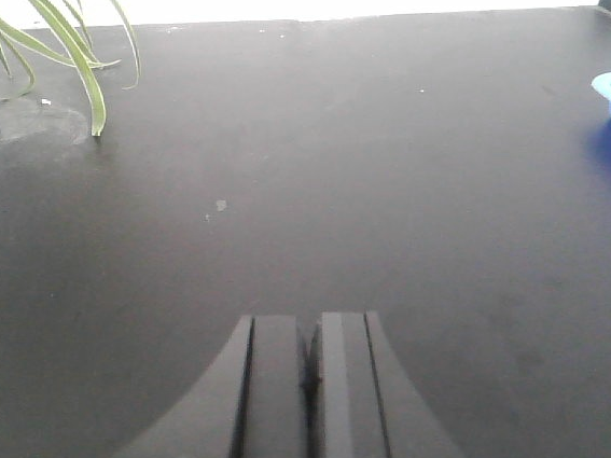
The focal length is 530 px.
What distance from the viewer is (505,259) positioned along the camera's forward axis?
33.6cm

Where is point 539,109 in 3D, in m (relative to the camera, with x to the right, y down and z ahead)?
(0.222, -0.114, 0.504)

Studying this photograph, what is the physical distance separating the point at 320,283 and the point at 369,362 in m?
0.225

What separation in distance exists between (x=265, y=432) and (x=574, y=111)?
0.504 meters

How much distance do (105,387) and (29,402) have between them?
0.035 m

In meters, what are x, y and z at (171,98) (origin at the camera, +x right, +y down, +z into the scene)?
(-0.141, -0.138, 0.558)

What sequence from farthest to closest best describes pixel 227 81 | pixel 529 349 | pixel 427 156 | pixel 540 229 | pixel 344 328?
pixel 227 81 > pixel 427 156 > pixel 540 229 > pixel 529 349 > pixel 344 328

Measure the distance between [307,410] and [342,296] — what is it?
224mm

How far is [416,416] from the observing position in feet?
0.281

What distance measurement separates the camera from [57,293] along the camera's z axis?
0.326 metres

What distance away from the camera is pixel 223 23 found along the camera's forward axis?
772 millimetres

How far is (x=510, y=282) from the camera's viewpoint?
0.318 m

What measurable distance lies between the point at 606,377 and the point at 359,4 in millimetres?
652

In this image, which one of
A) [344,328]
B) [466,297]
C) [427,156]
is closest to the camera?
[344,328]

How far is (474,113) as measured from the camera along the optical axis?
503mm

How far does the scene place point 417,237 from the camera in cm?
35.7

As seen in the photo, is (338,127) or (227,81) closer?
(338,127)

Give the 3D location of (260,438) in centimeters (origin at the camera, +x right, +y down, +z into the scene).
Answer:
(-0.7, 3.3, 8.6)

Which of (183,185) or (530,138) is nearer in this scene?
(183,185)

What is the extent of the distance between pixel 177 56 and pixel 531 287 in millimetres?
518

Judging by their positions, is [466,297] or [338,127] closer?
[466,297]

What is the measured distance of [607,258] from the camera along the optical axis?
333 millimetres

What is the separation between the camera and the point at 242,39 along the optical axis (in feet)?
2.317
